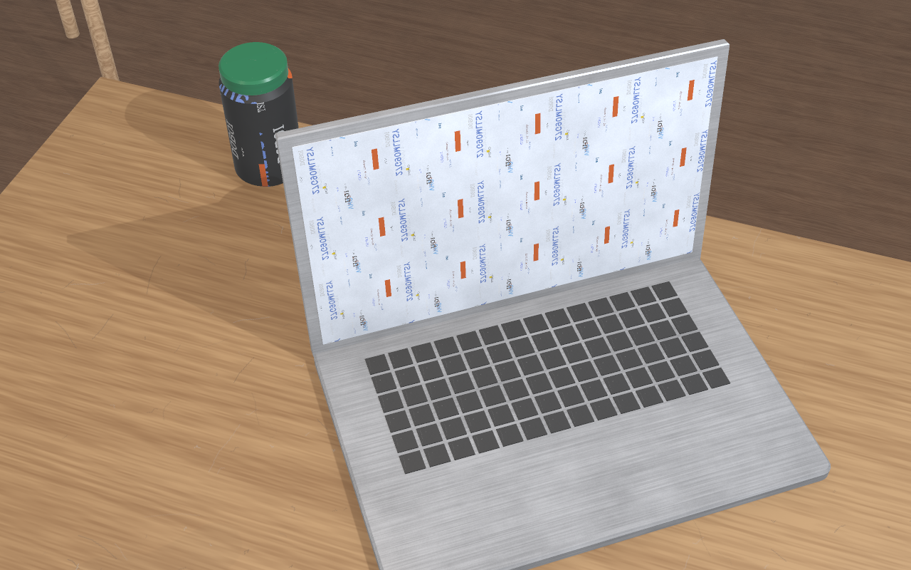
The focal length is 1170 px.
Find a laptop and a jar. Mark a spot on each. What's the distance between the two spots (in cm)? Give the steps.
Laptop: at (534, 317), depth: about 94.8 cm
Jar: at (257, 109), depth: about 99.2 cm
Gap in the image plane: about 29.1 cm
Depth gap = 99.2 - 94.8 = 4.4 cm
Distance = sqrt(gap in the image plane^2 + depth gap^2) = sqrt(29.1^2 + 4.4^2) = 29.4 cm
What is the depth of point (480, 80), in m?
2.389
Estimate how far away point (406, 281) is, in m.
0.905
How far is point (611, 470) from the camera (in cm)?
85.3
